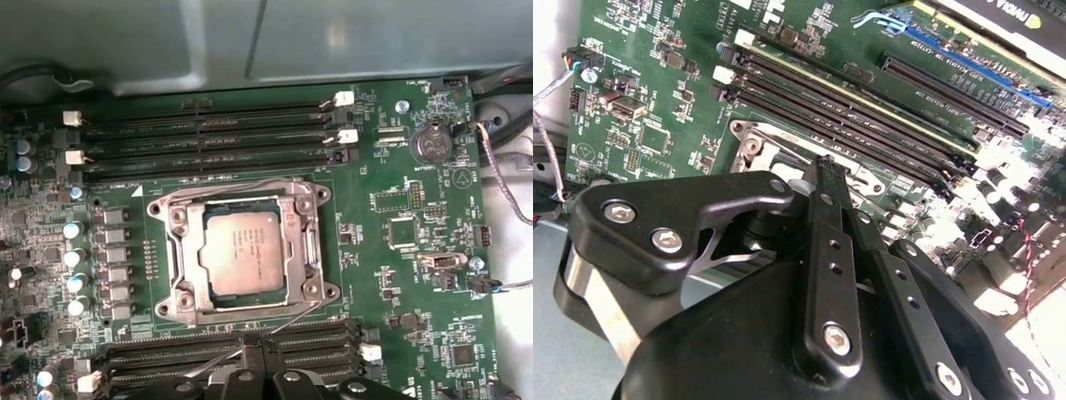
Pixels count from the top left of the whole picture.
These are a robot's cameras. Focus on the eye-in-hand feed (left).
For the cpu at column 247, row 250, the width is 44 mm.
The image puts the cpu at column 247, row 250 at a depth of 199 mm.
